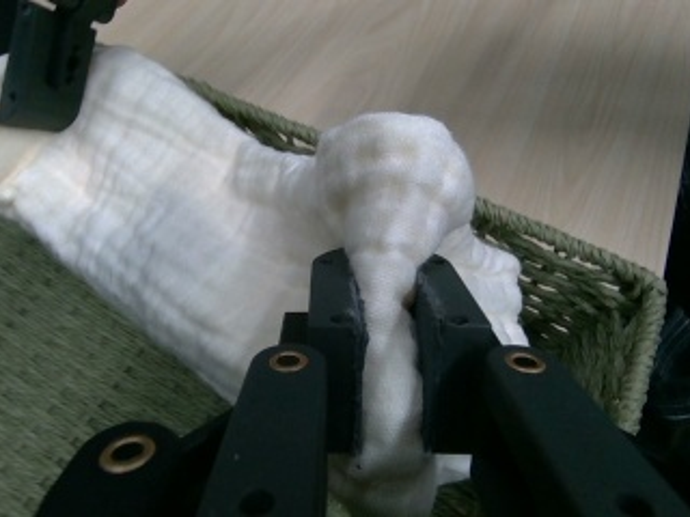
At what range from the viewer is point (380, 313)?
95mm

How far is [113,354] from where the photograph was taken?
0.26 metres

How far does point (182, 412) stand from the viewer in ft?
0.80

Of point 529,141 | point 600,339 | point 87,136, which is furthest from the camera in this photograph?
point 529,141

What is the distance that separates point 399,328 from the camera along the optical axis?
0.09 metres

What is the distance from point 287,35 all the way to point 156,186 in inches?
11.18

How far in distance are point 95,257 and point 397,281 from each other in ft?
0.33

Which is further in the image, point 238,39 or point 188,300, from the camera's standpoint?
point 238,39

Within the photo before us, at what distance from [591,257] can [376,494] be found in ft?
0.43

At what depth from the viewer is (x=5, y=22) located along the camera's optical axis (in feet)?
0.52

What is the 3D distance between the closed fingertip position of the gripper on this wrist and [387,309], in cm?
1.9

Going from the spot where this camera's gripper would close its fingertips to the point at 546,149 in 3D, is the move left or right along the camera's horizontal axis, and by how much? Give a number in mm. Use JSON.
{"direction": "right", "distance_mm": 136}

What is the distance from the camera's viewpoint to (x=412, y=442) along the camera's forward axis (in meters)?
0.09

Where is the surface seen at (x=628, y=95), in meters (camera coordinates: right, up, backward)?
(0.220, 0.127, -0.365)

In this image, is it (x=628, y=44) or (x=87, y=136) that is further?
(x=628, y=44)

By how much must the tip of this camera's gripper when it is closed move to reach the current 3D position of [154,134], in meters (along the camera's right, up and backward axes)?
(-0.073, 0.050, -0.046)

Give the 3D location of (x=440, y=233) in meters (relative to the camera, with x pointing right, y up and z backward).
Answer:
(0.022, 0.006, -0.110)

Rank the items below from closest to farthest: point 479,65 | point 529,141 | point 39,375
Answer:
point 39,375
point 529,141
point 479,65

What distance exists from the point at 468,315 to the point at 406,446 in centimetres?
2.7

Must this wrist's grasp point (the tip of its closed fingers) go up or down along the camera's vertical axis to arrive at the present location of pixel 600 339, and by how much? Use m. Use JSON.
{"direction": "down", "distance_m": 0.025}

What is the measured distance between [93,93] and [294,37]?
26.0cm

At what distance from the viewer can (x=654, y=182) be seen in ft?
1.07

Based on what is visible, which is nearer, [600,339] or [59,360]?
[600,339]

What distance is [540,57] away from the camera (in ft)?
1.25

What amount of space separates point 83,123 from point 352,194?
4.39 inches

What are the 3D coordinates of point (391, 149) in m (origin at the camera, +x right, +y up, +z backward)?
(0.011, 0.026, -0.114)

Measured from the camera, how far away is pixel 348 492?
85mm
